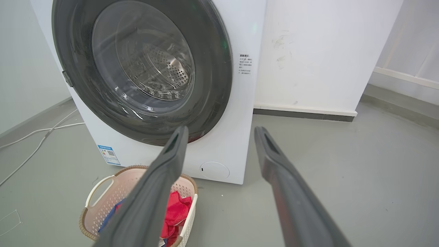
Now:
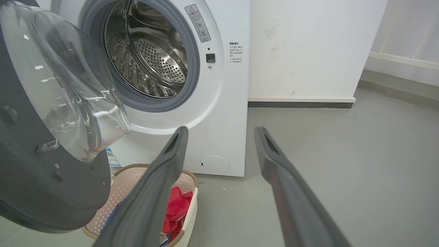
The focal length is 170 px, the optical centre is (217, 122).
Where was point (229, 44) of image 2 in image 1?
[240, 55]
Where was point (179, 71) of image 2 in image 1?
[184, 74]
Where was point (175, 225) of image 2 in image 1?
[173, 230]
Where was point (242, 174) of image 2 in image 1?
[241, 182]
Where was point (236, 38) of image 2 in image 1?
[247, 50]
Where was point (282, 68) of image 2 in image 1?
[286, 78]
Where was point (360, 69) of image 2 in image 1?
[363, 84]
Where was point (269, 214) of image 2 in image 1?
[266, 224]
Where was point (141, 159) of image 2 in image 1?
[141, 161]
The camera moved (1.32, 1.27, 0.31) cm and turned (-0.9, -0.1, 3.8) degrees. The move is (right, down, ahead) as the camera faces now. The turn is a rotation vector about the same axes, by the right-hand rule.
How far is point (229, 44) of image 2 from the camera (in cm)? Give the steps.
Same point in image 1: (240, 55)
Lens distortion: small
With the camera's turn undone = (240, 55) rotated by (0.9, 0.1, -3.8) degrees = (236, 50)
Shift in x = 236 - 229 = 7 px, too small to triangulate
Estimated depth: about 38.5 cm
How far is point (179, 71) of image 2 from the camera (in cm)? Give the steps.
Same point in image 1: (184, 74)
Lens distortion: small
With the camera's turn undone = (184, 74) rotated by (0.9, 0.1, -3.8) degrees = (181, 73)
Shift in x = 181 - 179 = 2 px, too small to triangulate
Estimated depth: about 85.7 cm
